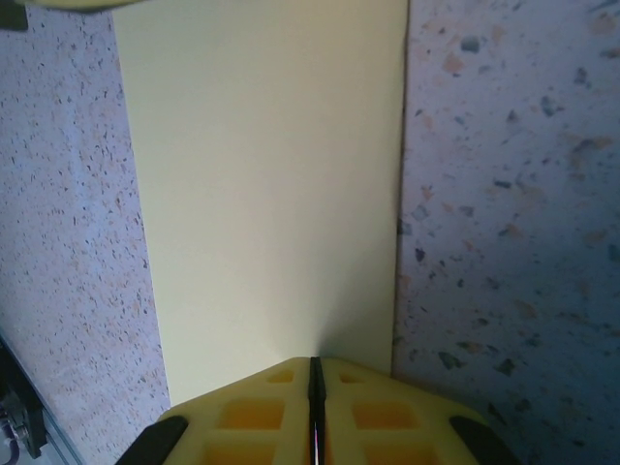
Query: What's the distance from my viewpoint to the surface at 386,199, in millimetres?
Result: Around 72 mm
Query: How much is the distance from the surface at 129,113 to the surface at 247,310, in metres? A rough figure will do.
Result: Around 0.07 m
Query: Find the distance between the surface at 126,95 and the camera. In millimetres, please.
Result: Around 120 mm
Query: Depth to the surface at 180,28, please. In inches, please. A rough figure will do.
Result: Around 4 in
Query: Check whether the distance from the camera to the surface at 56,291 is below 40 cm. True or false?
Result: True
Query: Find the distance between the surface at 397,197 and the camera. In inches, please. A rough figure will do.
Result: Around 3 in
